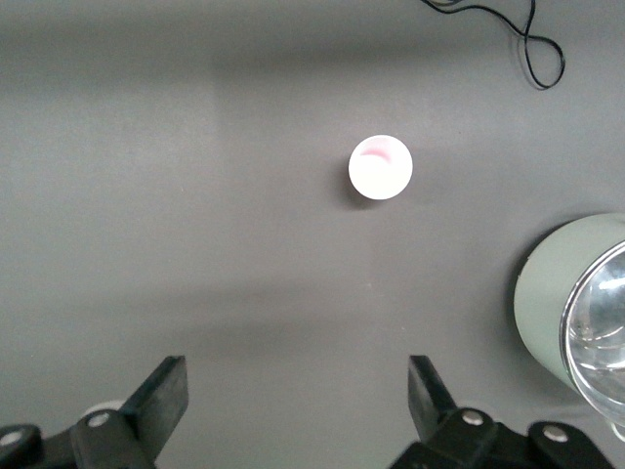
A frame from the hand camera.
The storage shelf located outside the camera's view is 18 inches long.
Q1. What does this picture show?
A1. The picture shows a robotic gripper above a grey surface on which there are a small white round object, a pale green container with a metallic interior and a dark cord.

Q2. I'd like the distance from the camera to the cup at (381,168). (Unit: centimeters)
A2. 52 centimeters

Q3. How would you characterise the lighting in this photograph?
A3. The lighting is soft and somewhat dim, with diffuse shadows falling across the surface.

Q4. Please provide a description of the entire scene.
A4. A plain grey surface is viewed from above, with a small round white object near the centre and a pale green container with a shiny metallic interior lying at the right edge. A thin dark cord curls in from the top right. Two black gripper fingers with visible screws extend into view from the bottom.

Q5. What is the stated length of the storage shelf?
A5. The storage shelf is stated to be 18 inches long.

